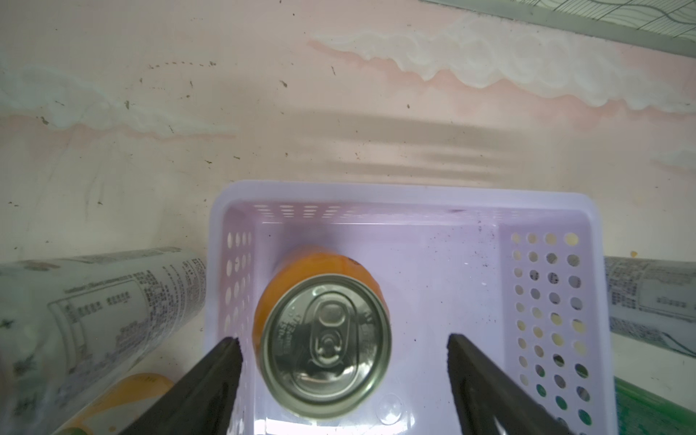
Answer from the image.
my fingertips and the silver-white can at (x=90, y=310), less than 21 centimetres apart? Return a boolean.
True
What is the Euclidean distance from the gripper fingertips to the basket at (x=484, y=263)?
About 20.4 centimetres
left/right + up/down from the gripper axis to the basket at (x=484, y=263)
Right: 14.0 centimetres, down: 6.5 centimetres
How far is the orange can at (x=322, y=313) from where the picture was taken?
About 10.2 centimetres
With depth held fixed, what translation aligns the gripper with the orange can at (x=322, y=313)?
Left: 0.9 centimetres, up: 0.7 centimetres
